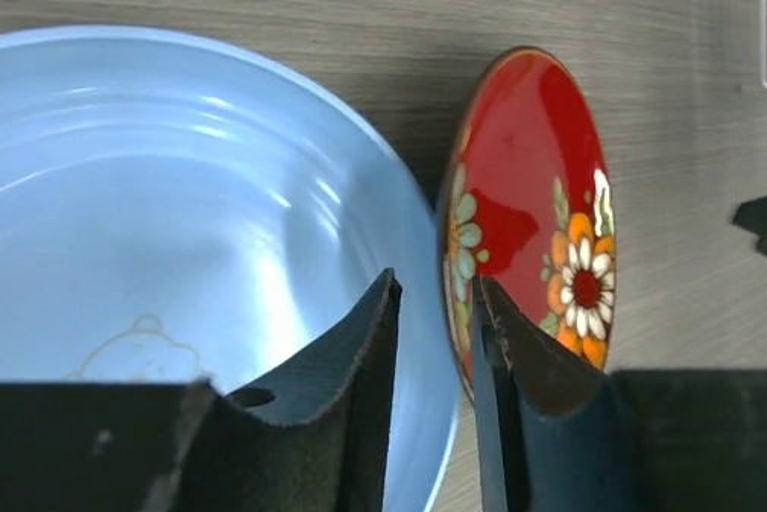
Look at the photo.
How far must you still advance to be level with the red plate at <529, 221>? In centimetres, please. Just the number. 7.6
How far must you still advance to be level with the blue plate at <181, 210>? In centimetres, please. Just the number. 3.2
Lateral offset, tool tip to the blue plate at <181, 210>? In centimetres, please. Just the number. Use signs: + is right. -7.7
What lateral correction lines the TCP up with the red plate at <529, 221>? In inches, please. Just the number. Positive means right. 1.5
